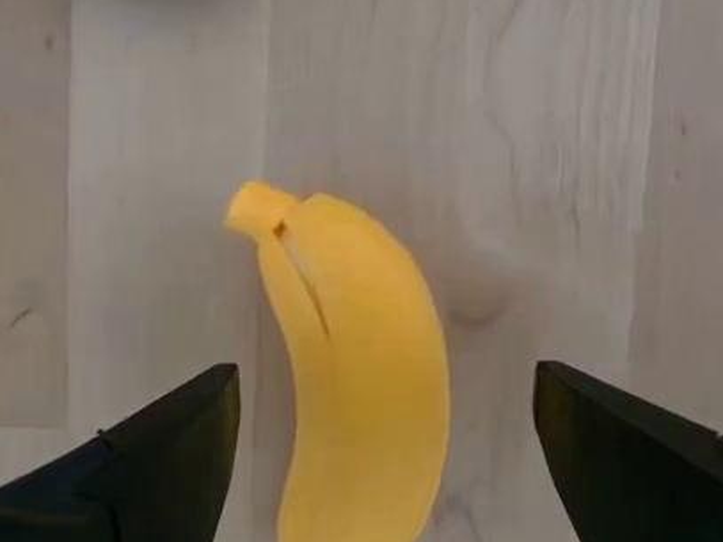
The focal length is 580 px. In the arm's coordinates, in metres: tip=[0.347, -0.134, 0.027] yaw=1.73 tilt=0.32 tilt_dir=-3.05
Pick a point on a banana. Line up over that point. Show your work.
Banana: pixel (363, 400)
Spot straight below the gripper: (385, 385)
Error right in the image ~ -0.004 m
Error up in the image ~ -0.003 m
Image right, in the arm's axes = (cos(yaw), sin(yaw)) = (cos(1.73), sin(1.73)) = (-0.159, 0.987)
Image up, in the arm's axes = (-sin(yaw), cos(yaw)) = (-0.987, -0.159)
Move = error right * image right + error up * image up = -0.004 * (-0.159, 0.987) + (-0.003) * (-0.987, -0.159) = (0.004, -0.003) m
Goal = tip + move = (0.347, -0.134) + (0.004, -0.003) = (0.351, -0.137) m
Length of the move = sqrt(0.004**2 + (-0.003)**2) = 0.005 m
Lined up before the move (within 0.02 m)? 0.005 < 0.02, so yes
